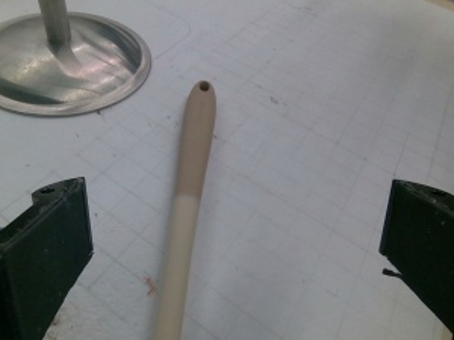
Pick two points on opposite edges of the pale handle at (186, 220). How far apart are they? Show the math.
Actual size ≈ 1.6 cm
Edge pixels: (171, 218), (196, 222)
Size in the image = √((196 − 171)² + (222 − 218)²) = 25 px
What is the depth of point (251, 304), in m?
0.17
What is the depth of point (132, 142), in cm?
23.2
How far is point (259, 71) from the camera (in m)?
0.31
